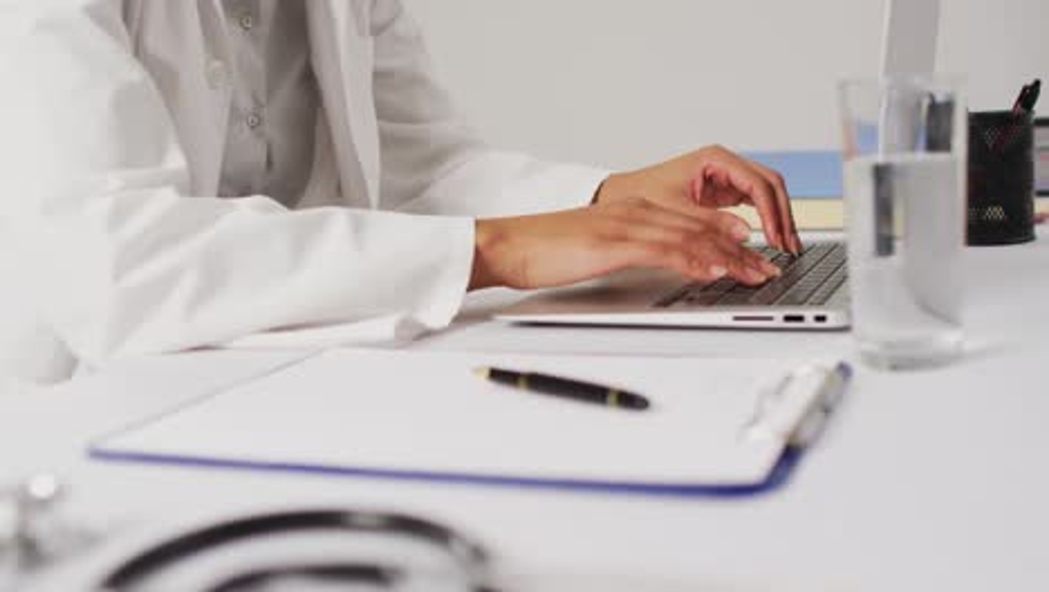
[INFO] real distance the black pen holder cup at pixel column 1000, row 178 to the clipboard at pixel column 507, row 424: 0.595 m
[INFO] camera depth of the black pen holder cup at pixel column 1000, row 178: 1.276 m
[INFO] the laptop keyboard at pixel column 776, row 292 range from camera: 1.068 m
